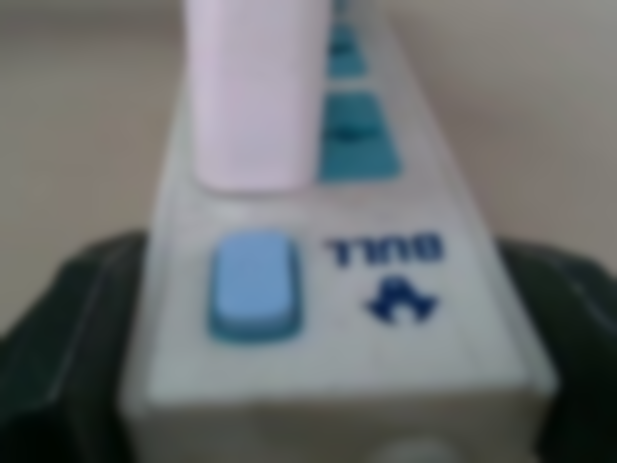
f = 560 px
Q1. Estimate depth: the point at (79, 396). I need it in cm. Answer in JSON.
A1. {"result_cm": 6.0}

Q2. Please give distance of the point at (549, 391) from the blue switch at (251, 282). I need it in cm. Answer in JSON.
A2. {"result_cm": 3.9}

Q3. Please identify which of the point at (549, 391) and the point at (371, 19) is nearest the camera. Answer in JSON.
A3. {"result": "point at (549, 391)"}

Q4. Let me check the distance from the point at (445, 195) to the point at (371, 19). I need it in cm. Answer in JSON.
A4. {"result_cm": 7.9}

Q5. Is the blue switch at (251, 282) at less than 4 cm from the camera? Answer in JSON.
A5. {"result": false}

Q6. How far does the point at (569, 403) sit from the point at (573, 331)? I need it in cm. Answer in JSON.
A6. {"result_cm": 0.9}

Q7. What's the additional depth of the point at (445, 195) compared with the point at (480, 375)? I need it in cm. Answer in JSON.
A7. {"result_cm": 2.6}

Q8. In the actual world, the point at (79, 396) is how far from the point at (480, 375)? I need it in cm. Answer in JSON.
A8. {"result_cm": 4.7}

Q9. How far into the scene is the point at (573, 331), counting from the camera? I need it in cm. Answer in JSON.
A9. {"result_cm": 7.1}

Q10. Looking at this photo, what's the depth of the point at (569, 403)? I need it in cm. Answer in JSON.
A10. {"result_cm": 7.2}

